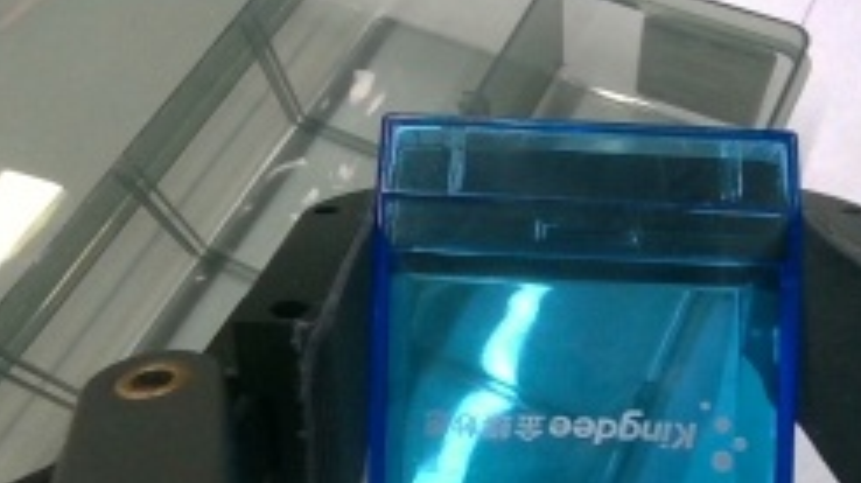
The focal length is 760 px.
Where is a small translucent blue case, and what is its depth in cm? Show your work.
Pixel: (586, 246)
Opposite edges: (371, 374), (791, 385)
Apparent size = √((791 - 371)² + (385 - 374)²) = 420 px
Physical size ≈ 5.3 cm
Distance = focal length · physical size / apparent size = 760 · 5.3 / 420 = 9.6 cm
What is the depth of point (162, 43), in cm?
23.9
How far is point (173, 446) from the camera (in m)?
0.066
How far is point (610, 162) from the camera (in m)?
0.097
